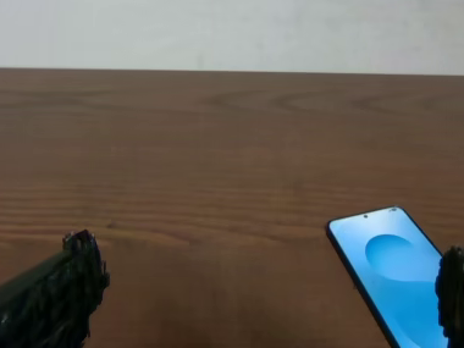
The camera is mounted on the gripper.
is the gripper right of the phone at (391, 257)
nope
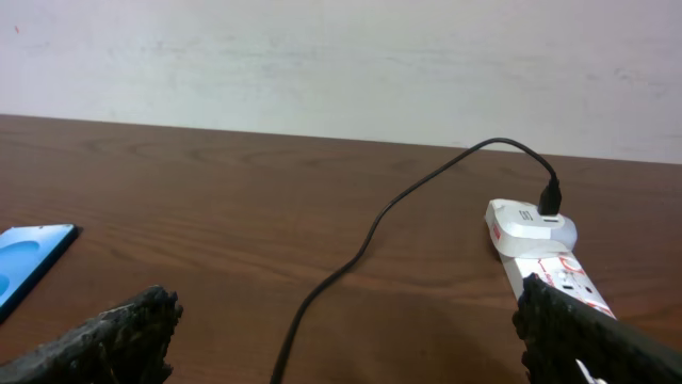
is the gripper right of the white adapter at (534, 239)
nope
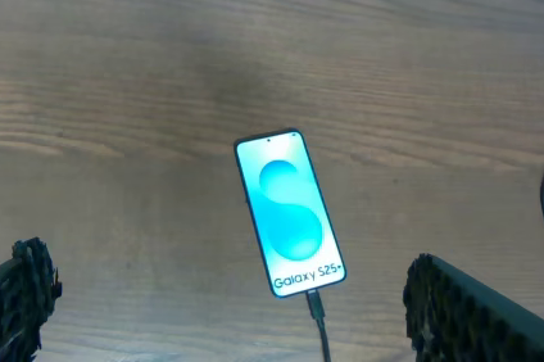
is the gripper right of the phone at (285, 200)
nope
